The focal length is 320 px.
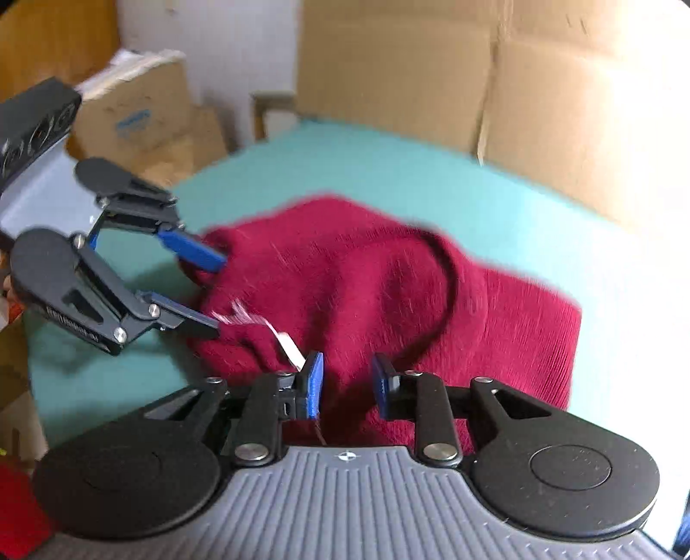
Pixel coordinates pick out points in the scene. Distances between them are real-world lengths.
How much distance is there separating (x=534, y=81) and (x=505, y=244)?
258 mm

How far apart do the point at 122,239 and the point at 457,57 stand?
559 millimetres

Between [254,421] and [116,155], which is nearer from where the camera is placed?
[254,421]

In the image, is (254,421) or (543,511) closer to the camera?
(543,511)

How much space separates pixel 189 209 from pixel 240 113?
0.655 metres

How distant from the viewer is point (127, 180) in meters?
0.177

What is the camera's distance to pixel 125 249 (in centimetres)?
35.0

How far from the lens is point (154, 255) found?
0.336 m

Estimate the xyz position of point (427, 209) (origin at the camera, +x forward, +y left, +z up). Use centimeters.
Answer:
(38.0, -10.4, 10.5)

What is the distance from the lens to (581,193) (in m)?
0.352

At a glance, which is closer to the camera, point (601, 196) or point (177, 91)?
point (601, 196)

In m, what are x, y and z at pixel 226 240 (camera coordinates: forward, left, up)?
(0.238, 0.090, 0.042)

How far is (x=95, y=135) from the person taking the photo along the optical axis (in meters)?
0.551

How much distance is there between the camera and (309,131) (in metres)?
0.583

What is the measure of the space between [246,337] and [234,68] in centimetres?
93.6

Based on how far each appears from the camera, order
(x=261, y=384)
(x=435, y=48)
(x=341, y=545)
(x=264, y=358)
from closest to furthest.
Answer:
1. (x=341, y=545)
2. (x=261, y=384)
3. (x=264, y=358)
4. (x=435, y=48)

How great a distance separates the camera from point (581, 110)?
297mm

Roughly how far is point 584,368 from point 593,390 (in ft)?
0.073

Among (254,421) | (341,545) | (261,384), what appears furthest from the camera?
(261,384)

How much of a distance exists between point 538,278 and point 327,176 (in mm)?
312

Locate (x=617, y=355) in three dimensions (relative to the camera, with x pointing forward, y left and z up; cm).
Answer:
(22.5, -26.4, -5.8)

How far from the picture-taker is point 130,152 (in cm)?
65.5

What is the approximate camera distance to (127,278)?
31.1 centimetres
